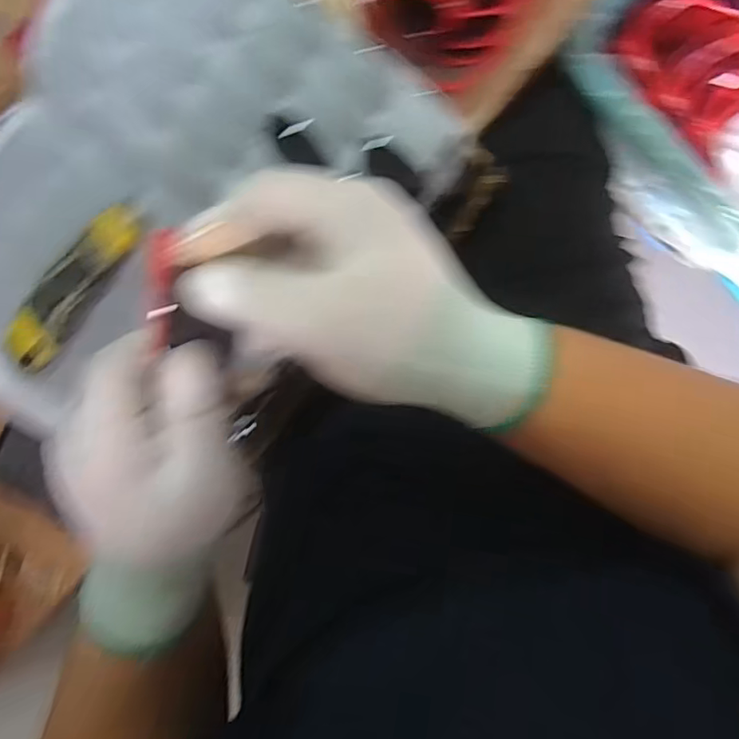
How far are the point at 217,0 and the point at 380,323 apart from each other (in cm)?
30.0

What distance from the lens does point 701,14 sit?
452mm

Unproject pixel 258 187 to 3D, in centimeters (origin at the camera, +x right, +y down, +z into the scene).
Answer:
(-4.2, -7.1, 19.9)

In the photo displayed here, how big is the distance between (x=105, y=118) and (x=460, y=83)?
271 mm

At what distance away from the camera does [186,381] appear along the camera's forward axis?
0.743ft

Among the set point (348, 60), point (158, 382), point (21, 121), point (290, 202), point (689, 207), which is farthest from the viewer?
point (689, 207)

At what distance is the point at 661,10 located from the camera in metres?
0.453

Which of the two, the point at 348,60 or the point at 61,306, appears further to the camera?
the point at 61,306

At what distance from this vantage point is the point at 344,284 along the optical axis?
19.6cm

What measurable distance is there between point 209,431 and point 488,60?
355 mm

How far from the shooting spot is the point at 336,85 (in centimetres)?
34.6

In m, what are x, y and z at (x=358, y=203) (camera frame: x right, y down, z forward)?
(-0.004, -0.067, 0.200)

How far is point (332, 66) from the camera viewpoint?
13.50 inches

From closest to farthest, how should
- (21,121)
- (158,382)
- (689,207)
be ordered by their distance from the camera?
1. (158,382)
2. (21,121)
3. (689,207)

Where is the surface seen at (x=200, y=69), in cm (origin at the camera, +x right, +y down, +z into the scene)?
(-11.9, -21.4, 35.5)

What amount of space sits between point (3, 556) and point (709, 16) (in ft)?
2.985

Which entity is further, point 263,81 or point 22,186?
point 22,186

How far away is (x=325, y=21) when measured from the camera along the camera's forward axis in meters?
0.336

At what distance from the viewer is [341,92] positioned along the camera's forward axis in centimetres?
34.6

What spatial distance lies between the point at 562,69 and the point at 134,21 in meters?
0.350

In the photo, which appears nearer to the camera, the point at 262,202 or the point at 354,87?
the point at 262,202

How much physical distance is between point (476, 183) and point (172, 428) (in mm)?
303

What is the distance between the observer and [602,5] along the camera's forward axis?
16.05 inches
